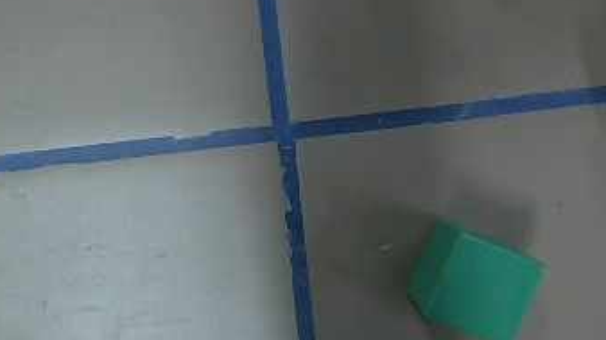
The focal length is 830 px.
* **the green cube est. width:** 2.5 in
